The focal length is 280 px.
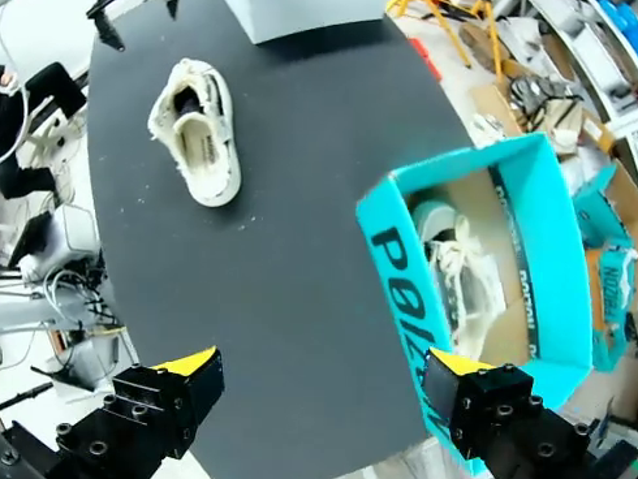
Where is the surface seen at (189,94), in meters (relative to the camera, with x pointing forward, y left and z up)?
(0.327, 0.187, 0.213)

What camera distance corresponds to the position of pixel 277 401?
1.167ft

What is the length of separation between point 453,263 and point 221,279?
1.021 feet

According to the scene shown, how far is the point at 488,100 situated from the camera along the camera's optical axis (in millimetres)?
1285

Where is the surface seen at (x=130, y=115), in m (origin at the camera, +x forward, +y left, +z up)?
(0.384, 0.347, 0.237)

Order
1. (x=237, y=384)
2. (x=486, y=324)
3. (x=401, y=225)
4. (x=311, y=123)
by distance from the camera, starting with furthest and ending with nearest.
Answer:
(x=311, y=123) > (x=237, y=384) > (x=486, y=324) > (x=401, y=225)

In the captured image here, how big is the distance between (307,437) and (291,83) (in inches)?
22.86

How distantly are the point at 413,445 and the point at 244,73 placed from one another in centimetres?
72.0

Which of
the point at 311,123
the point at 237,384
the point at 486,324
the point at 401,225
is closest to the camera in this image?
the point at 401,225

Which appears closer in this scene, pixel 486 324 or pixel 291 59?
pixel 486 324

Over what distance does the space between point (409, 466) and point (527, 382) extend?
146.2cm

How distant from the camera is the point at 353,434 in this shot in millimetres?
357

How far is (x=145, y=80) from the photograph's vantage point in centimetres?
39.4

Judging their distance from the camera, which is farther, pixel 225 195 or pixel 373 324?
pixel 373 324

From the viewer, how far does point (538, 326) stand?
1.217 feet

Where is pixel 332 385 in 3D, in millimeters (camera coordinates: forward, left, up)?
(365, -19, -215)

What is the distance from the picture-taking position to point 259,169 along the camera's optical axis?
392 mm

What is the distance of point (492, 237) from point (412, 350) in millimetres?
248

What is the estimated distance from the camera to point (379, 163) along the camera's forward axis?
0.410 m

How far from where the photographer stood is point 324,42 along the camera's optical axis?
1.422 ft

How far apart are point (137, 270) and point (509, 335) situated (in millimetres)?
648

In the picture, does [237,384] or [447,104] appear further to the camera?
[447,104]

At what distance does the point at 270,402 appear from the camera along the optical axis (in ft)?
1.163
